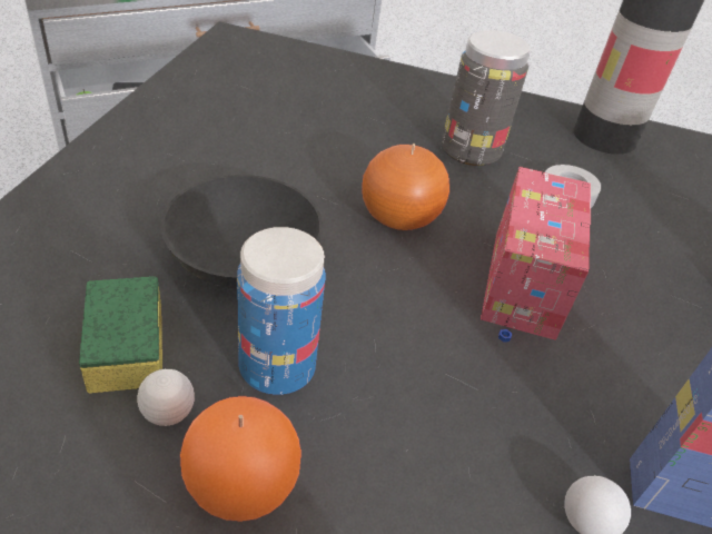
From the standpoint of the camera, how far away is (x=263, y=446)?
0.40 m

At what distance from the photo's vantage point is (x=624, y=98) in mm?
769

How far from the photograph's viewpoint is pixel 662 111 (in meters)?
2.46

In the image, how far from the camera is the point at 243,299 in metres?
0.45

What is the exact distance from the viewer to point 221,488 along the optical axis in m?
0.39

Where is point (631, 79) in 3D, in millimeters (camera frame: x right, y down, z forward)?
(301, -205, 754)

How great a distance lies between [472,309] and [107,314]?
12.14 inches

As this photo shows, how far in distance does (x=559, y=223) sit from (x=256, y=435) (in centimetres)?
31.5

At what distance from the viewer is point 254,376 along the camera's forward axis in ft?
1.61

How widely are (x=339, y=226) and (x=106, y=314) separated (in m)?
0.25

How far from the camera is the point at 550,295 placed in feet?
1.81

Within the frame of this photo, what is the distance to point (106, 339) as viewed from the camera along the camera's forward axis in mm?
480

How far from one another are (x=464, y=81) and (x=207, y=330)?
379 mm

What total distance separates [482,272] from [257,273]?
0.911 ft

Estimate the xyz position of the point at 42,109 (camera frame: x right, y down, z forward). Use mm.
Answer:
(-997, -501, 2065)

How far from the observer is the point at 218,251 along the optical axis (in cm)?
61.0

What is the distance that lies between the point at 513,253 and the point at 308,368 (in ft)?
0.60

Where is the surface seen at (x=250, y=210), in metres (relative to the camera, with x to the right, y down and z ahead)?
(-0.102, -0.054, 0.639)
